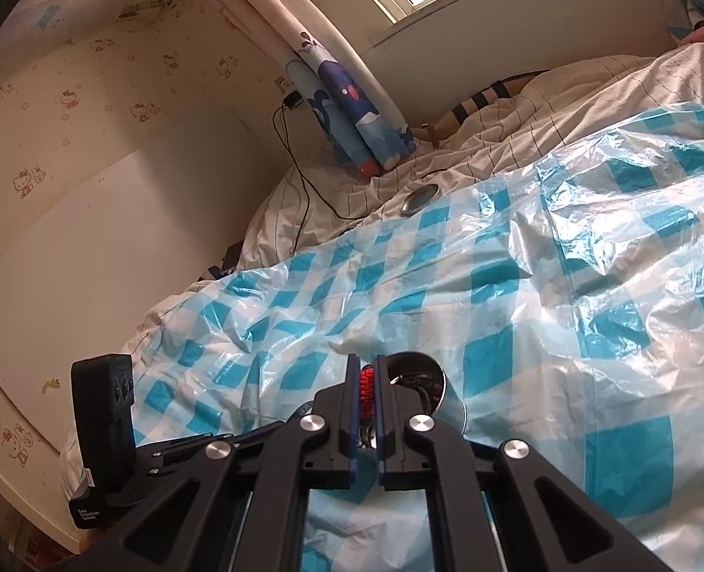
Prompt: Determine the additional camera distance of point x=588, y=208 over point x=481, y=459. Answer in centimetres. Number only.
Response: 19.1

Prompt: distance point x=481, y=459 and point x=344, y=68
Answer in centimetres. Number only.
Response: 95.3

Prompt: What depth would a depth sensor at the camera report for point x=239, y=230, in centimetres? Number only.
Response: 103.3

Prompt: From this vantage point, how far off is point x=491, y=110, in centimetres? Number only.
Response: 65.0

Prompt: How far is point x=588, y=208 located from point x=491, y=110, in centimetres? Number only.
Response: 56.2

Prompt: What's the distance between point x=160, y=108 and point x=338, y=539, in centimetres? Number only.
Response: 134.4

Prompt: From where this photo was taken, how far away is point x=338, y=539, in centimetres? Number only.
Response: 16.8

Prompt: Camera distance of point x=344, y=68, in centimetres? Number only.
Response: 72.4

